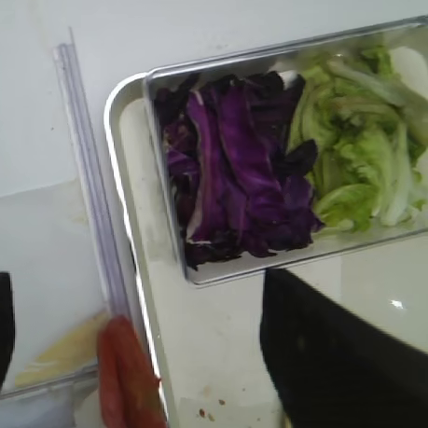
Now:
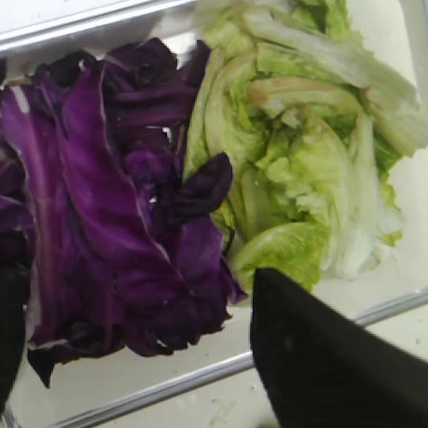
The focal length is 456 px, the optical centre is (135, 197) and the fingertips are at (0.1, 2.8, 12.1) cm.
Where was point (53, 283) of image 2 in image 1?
[210, 201]
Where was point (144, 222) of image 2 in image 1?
[269, 167]
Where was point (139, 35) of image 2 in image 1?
[264, 69]
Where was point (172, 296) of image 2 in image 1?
[278, 219]
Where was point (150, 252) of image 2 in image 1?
[271, 185]
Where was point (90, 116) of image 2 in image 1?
[240, 108]
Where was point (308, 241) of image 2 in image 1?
[364, 193]
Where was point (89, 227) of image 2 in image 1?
[235, 169]
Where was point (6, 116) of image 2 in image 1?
[191, 106]
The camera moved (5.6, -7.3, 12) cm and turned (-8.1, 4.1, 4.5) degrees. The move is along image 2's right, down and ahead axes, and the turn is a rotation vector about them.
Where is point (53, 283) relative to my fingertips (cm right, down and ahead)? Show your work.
Match in image 1: (210, 201)
Lens distortion: small
Corrected for the turn = (210, 201) rotated by (8.1, -4.1, -4.5) degrees = (175, 132)
Parallax in y = 132 - 283 = -151 px
Pixels from centre = 132 - 197 = -65 px
Depth = (focal length · move down - pixels from centre · move ahead) / parallax = (456 · (-7.3) - (-65) · 12) / (-151) = (-3328.8 - (-780)) / (-151) = -2548.8 / (-151) = 16.9 cm
Right of the camera = (x - centre x) · depth / focal length = (53 - 135) · 16.9 / 456 = -3.0 cm
Down from the camera = (y - centre y) · depth / focal length = (283 - 197) · 16.9 / 456 = 3.2 cm
From the fingertips = (right, down, depth) - fingertips = (-3.0, 3.2, 16.9) - (0.1, 2.8, 12.1) = (-3.1, 0.4, 4.8) cm
Is that point where the fingertips would close? no
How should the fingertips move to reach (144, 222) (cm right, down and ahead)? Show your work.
Match in image 1: (269, 167)
Lens distortion: small
Corrected for the turn = (269, 167) rotated by (8.1, -4.1, -4.5) degrees = (231, 93)
Parallax in y = 93 - 222 = -129 px
Pixels from centre = 93 - 197 = -104 px
Depth = (focal length · move down - pixels from centre · move ahead) / parallax = (456 · (-7.3) - (-104) · 12) / (-129) = (-3328.8 - (-1248)) / (-129) = -2080.8 / (-129) = 16.1 cm
Right of the camera = (x - centre x) · depth / focal length = (144 - 135) · 16.1 / 456 = 0.3 cm
Down from the camera = (y - centre y) · depth / focal length = (222 - 197) · 16.1 / 456 = 0.9 cm
From the fingertips = (right, down, depth) - fingertips = (0.3, 0.9, 16.1) - (0.1, 2.8, 12.1) = (0.2, -1.9, 4.0) cm
Is that point where the fingertips would close? no
